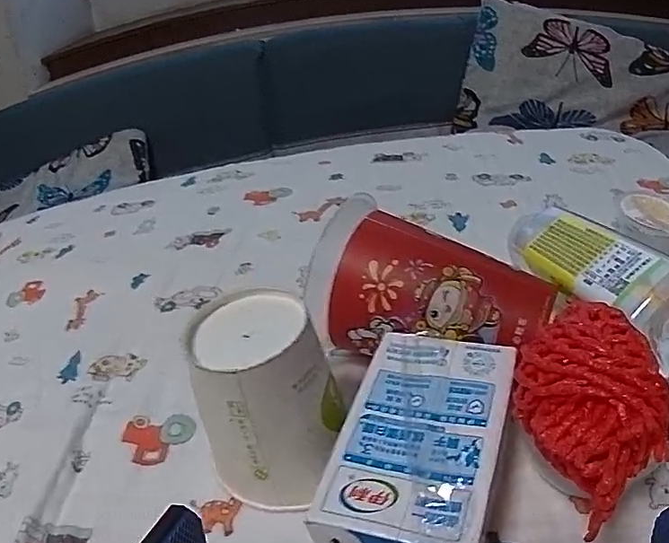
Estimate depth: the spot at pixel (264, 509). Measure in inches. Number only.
9.3
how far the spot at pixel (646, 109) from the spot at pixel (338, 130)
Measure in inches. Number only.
27.9
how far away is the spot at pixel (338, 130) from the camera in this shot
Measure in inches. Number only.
50.5
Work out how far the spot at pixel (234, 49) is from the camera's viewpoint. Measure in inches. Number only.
48.6
